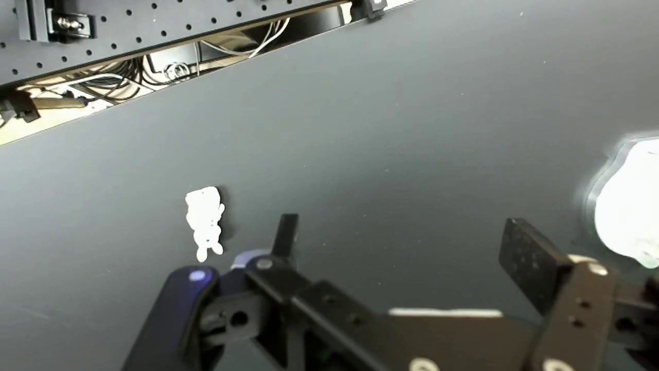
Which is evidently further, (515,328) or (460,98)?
(460,98)

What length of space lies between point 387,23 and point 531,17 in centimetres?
18.2

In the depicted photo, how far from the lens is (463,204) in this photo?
1.745ft

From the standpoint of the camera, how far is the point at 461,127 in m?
0.50

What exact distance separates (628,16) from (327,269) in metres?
0.51

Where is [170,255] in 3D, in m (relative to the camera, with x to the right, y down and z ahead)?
(-0.222, 0.094, 0.521)

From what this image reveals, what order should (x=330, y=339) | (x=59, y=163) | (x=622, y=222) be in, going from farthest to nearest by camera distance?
(x=622, y=222)
(x=59, y=163)
(x=330, y=339)

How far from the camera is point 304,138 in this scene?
19.32 inches

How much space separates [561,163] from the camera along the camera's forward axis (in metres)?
0.53

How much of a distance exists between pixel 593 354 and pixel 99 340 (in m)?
0.65

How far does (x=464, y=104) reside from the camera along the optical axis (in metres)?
0.49

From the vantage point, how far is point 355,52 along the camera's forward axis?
46.7cm

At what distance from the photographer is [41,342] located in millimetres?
545

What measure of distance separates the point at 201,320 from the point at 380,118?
427 mm

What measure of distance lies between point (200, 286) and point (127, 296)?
0.52 metres

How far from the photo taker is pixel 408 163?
1.671 feet

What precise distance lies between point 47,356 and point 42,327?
0.05 metres

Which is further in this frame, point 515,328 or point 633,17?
point 633,17

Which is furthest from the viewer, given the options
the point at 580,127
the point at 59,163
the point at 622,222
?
the point at 622,222

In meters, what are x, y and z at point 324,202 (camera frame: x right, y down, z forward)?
(-0.010, 0.021, 0.516)

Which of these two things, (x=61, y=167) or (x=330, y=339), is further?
(x=61, y=167)

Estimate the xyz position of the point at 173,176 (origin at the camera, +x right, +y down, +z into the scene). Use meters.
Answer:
(-0.206, -0.013, 0.492)

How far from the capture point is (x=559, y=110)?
0.51 metres
